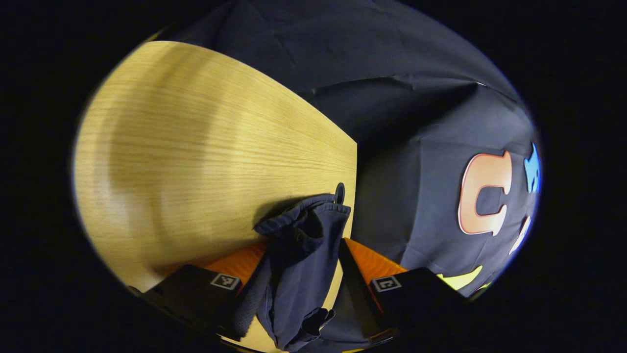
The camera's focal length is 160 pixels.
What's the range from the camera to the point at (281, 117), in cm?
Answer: Maybe 14.9 centimeters.
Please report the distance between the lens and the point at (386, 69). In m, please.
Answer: 0.251 meters.
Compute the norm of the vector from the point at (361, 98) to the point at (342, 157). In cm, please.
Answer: Around 20.7 centimeters, point to point.
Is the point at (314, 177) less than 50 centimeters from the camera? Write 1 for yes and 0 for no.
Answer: 1
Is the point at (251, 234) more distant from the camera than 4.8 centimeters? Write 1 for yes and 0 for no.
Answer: 1
